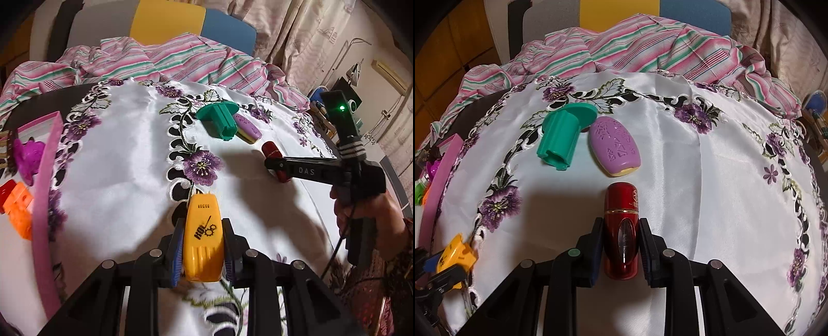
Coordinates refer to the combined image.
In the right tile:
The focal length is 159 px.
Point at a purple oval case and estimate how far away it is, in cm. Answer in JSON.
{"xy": [614, 146], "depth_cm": 14.7}
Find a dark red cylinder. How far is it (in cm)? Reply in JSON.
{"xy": [622, 232], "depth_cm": 10.2}
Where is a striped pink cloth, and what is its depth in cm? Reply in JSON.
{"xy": [634, 49], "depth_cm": 36.7}
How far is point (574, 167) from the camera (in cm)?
16.1
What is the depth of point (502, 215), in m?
0.129
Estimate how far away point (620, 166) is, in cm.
14.3
